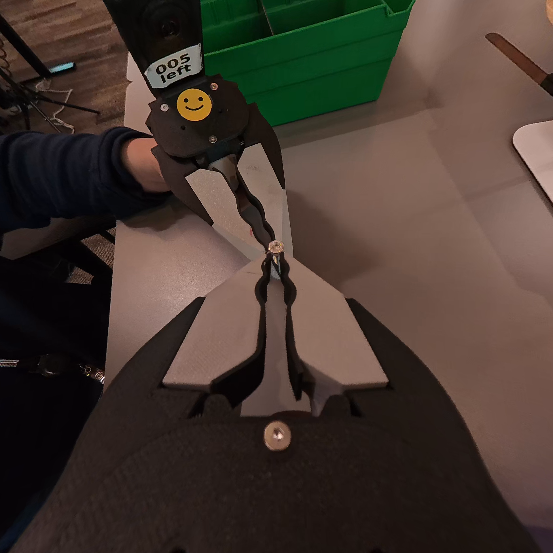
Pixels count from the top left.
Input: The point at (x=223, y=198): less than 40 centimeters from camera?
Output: yes
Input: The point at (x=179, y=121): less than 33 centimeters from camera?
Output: yes
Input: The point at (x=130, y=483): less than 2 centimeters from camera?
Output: no
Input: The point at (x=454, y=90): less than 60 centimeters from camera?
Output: yes
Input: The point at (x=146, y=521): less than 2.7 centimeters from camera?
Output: no
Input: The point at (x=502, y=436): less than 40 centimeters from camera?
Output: yes
